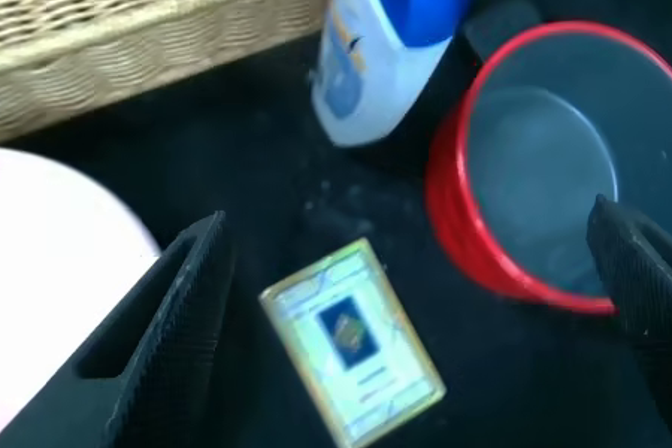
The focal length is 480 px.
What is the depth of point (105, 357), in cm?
7.9
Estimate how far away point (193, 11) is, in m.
0.214
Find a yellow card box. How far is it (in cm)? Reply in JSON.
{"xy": [332, 305], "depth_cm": 25.6}
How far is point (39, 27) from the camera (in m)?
0.250
